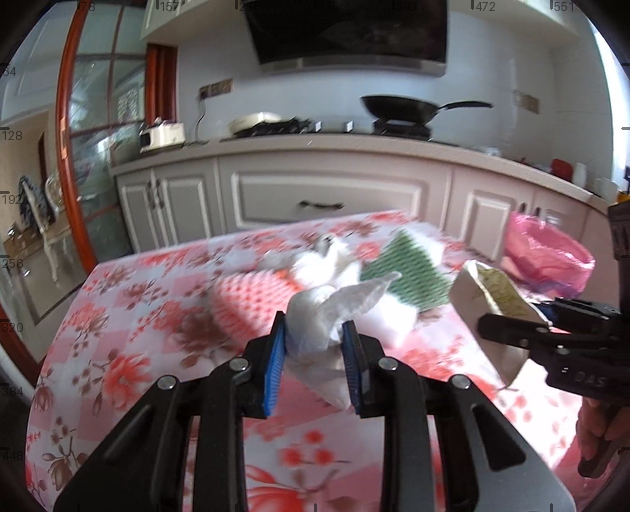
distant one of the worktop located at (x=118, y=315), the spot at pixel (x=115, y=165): The spot at pixel (x=115, y=165)
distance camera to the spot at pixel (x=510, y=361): 112 mm
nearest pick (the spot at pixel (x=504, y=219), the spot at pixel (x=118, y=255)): The spot at pixel (x=504, y=219)
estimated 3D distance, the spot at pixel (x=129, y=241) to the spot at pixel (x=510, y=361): 1749 mm
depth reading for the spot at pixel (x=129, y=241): 1237 mm
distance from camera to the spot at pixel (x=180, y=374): 200 mm
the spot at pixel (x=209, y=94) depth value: 1144 mm
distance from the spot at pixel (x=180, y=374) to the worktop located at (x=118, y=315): 169 mm
